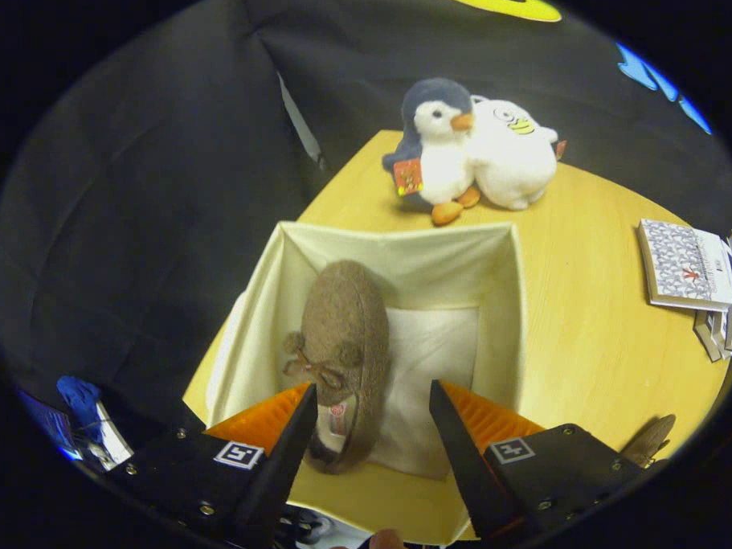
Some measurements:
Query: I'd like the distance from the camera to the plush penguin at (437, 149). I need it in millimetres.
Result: The camera is 303mm from the plush penguin at (437, 149).
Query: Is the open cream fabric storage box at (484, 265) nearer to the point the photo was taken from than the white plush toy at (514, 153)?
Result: Yes
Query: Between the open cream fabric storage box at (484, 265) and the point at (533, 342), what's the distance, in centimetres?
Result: 15.9cm or so.
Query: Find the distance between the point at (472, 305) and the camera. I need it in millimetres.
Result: 281mm from the camera.
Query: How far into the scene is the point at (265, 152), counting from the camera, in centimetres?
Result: Maybe 69.7cm.
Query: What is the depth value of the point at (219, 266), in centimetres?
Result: Roughly 74.8cm from the viewpoint.
